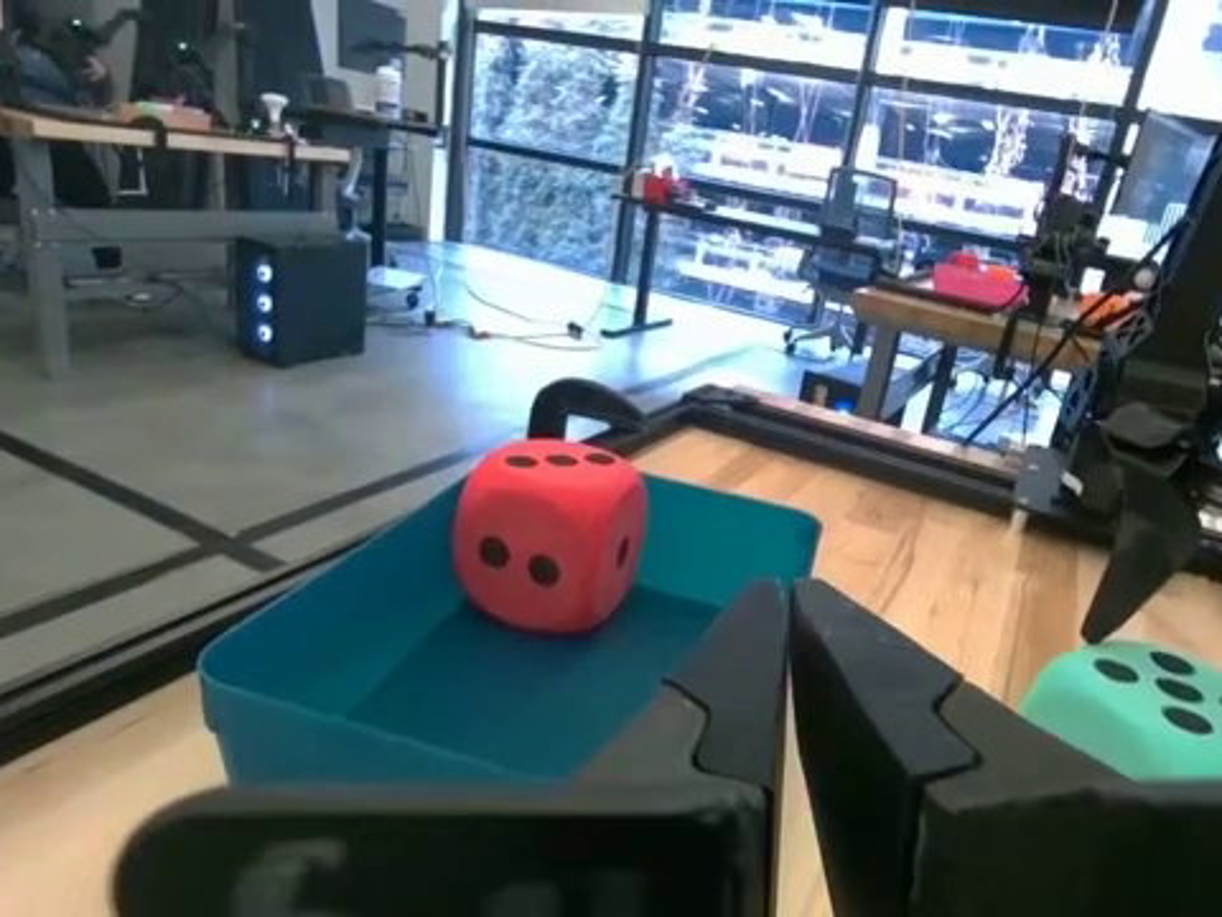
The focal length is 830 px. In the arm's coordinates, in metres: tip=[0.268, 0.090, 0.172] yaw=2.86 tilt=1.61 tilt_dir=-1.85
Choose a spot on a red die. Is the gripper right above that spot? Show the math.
Red die: pixel (551, 500)
Spot straight below the gripper: below the picture
Error right in the picture ≈ -0.075 m
Error up in the picture ≈ 0.273 m
Picture right, in the arm's axes = (cos(yaw), sin(yaw)) = (cos(2.86), sin(2.86)) = (-0.961, 0.278)
Picture up, in the arm's axes = (-sin(yaw), cos(yaw)) = (-0.278, -0.961)
Move = error right · picture right + error up · picture up = -0.075 · (-0.961, 0.278) + 0.273 · (-0.278, -0.961) = (-0.004, -0.283) m
Target = tip + move = (0.268, 0.090) + (-0.004, -0.283) = (0.264, -0.193) m
Length of the move = √((-0.004)² + (-0.283)²) = 0.283 m
Lined up (within 0.02 m)? 0.283 ≥ 0.02, so no
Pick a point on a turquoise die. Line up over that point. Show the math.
Turquoise die: pixel (1134, 701)
Spot straight below the gripper: below the picture
Error right in the picture ≈ 0.167 m
Error up in the picture ≈ 0.169 m
Picture right, in the arm's axes = (cos(yaw), sin(yaw)) = (cos(2.86), sin(2.86)) = (-0.961, 0.278)
Picture up, in the arm's axes = (-sin(yaw), cos(yaw)) = (-0.278, -0.961)
Move = error right · picture right + error up · picture up = 0.167 · (-0.961, 0.278) + 0.169 · (-0.278, -0.961) = (-0.207, -0.116) m
Target = tip + move = (0.268, 0.090) + (-0.207, -0.116) = (0.061, -0.026) m
Length of the move = √((-0.207)² + (-0.116)²) = 0.237 m
Lined up before moving (within 0.02 m)? 0.237 ≥ 0.02, so no
